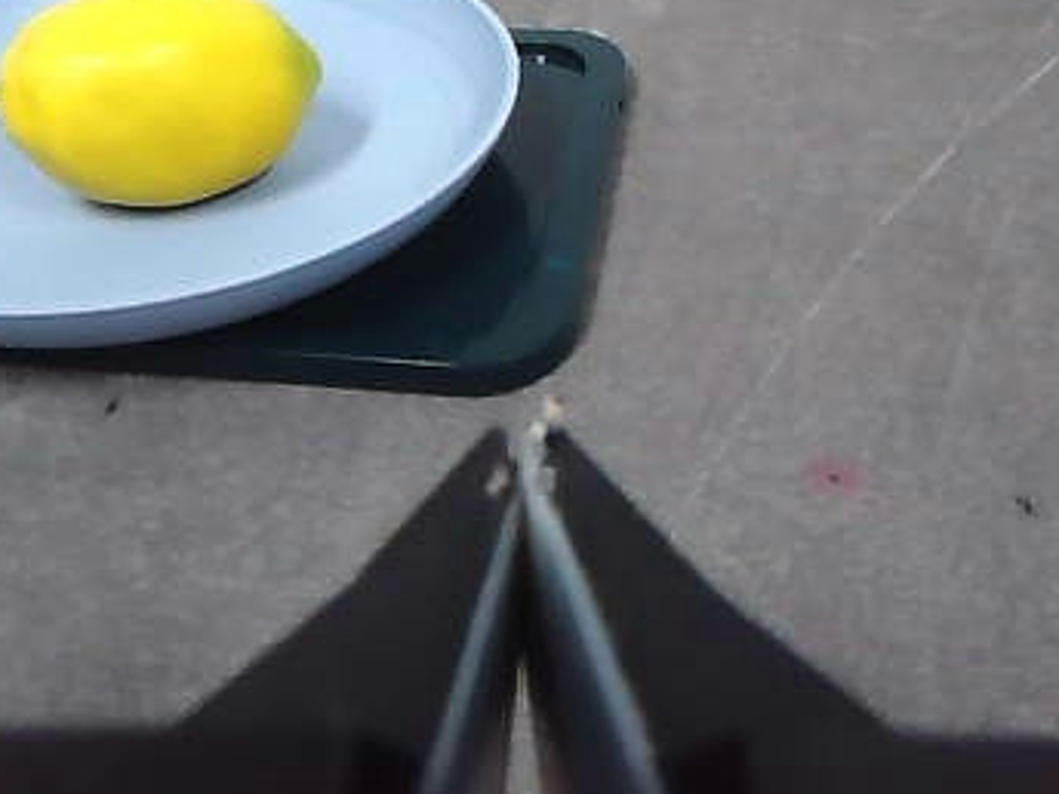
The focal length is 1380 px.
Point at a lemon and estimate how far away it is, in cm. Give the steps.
Position in the image: (161, 90)
Edge pixels: (69, 1), (247, 180)
Size in pixels = sqrt((247 - 69)^2 + (180 - 1)^2) = 252 px
Real size: about 6.1 cm
Depth = focal length * real size / size in pixels = 1380 * 6.1 / 252 = 33.4 cm
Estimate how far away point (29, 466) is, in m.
0.298
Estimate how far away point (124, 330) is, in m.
0.302
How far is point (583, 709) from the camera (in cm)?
9.6
